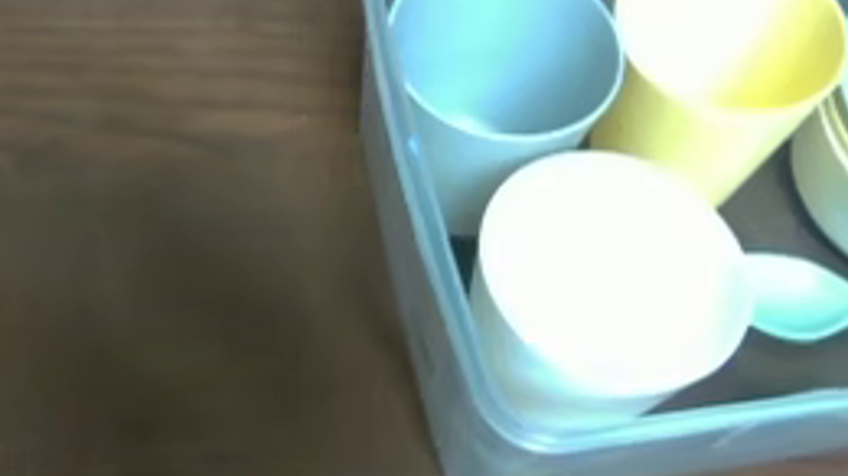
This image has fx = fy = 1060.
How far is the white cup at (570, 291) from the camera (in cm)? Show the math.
Actual span ~ 8.0 cm
Edges: (473, 316), (739, 250)
Apparent span = sqrt((739 - 473)**2 + (316 - 250)**2) = 274 px
Distance = focal length * actual span / apparent span = 1060 * 8.0 / 274 = 30.9 cm
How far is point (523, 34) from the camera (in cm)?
37.7
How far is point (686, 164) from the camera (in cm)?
35.9
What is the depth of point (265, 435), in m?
0.36
